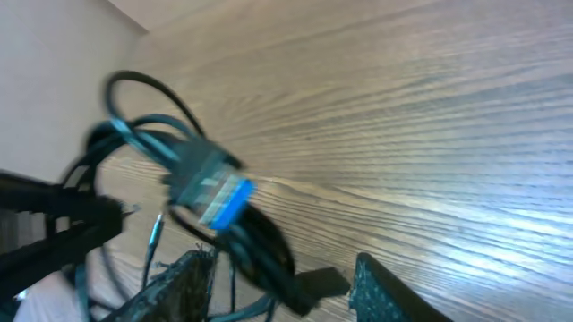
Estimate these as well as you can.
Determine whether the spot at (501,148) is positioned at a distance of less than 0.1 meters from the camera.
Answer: No.
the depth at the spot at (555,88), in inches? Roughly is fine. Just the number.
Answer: 9
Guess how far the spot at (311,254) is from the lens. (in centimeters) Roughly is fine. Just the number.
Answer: 29
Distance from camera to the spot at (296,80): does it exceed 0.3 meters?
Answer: Yes.
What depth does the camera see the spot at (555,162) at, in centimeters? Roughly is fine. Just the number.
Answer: 20
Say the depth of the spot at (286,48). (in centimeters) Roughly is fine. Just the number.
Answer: 43
